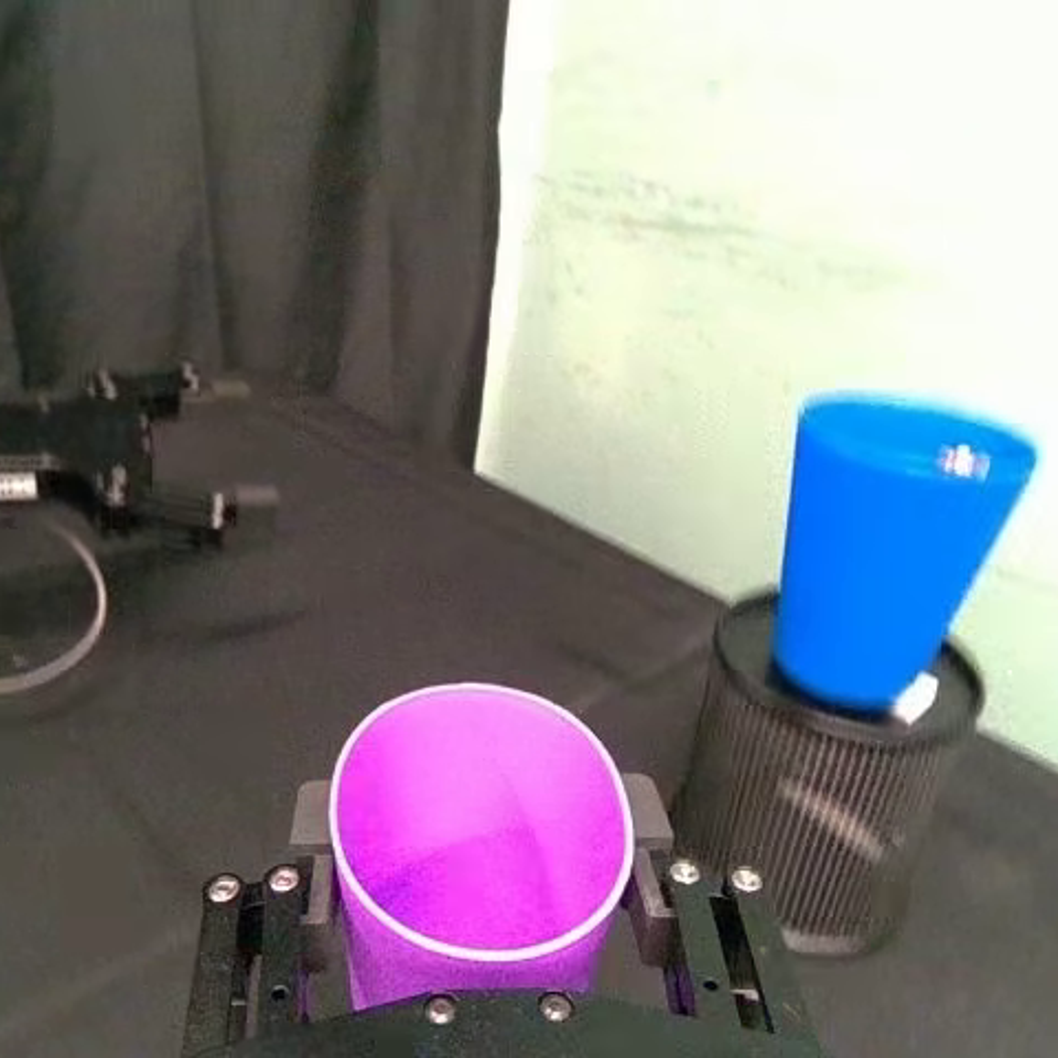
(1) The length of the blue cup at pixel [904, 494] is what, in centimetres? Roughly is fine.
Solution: 10 cm.
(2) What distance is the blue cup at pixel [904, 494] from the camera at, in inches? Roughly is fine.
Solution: 9 in.
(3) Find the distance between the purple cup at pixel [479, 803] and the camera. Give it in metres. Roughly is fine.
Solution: 0.17 m.
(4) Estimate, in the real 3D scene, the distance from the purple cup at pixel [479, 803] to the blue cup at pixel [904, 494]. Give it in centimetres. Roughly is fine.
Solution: 14 cm.
